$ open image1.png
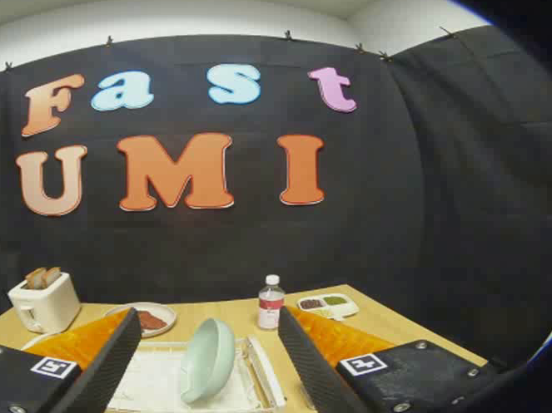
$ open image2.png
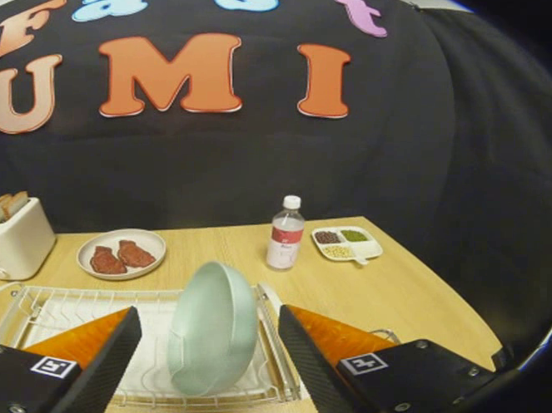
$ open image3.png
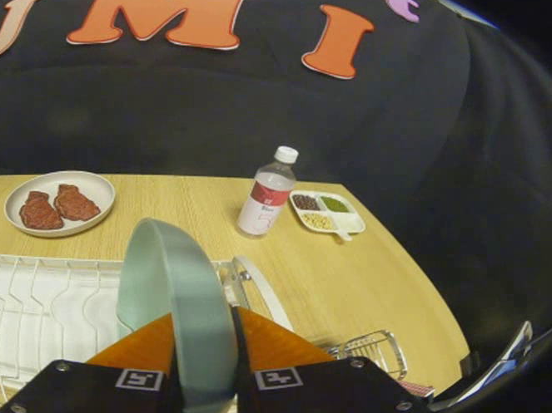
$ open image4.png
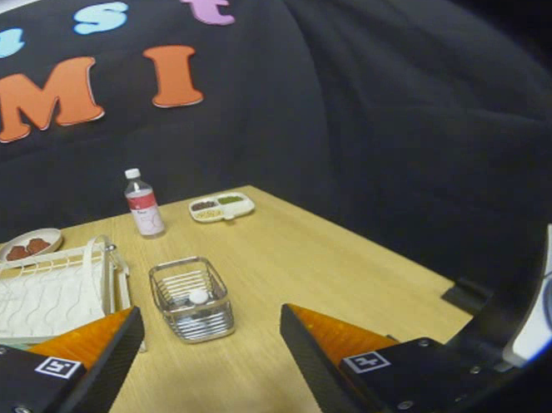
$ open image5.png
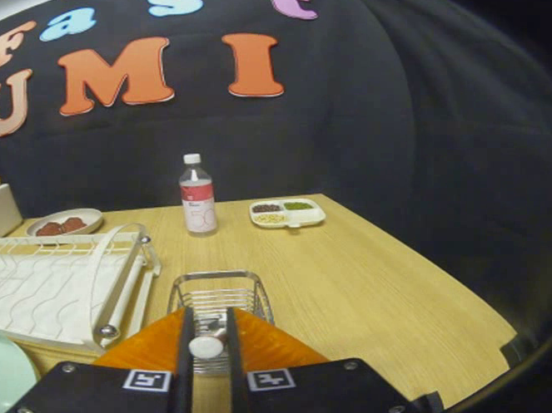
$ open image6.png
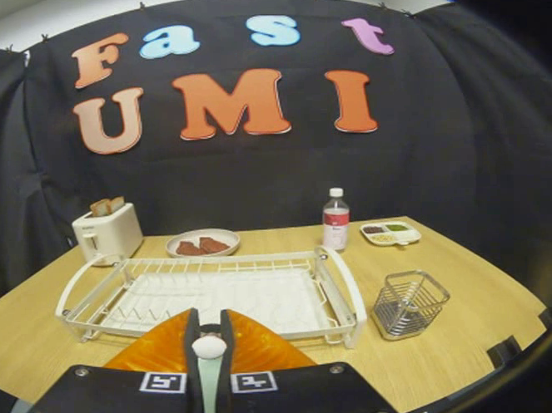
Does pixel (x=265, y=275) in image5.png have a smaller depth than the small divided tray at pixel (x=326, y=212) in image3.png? Yes
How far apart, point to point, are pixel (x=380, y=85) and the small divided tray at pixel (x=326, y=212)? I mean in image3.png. 42.1 cm
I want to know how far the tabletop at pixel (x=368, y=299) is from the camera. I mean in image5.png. 31.6 cm
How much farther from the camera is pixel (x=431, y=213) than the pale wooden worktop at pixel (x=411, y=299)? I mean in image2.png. 44.8 cm
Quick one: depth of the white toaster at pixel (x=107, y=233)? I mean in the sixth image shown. 53.9 cm
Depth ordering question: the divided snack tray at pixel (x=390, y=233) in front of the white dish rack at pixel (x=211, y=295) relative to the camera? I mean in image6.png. No
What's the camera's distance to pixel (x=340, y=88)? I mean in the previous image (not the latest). 72.8 cm
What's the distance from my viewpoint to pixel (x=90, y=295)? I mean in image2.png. 37.4 cm
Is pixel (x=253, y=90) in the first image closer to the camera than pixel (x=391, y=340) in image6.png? No
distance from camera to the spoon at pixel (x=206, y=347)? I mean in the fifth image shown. 9.7 cm
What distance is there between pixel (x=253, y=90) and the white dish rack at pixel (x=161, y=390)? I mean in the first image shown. 95.2 cm
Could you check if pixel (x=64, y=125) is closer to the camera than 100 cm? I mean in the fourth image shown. Yes
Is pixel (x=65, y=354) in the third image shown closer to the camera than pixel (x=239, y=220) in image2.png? Yes
